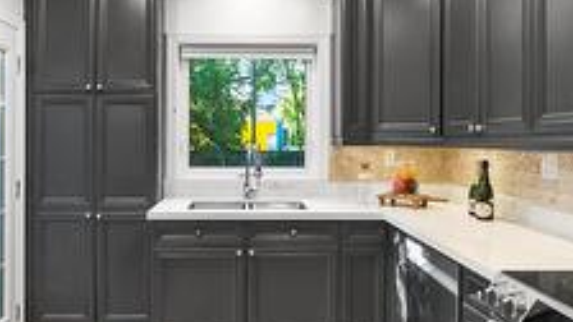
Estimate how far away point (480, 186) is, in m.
3.021
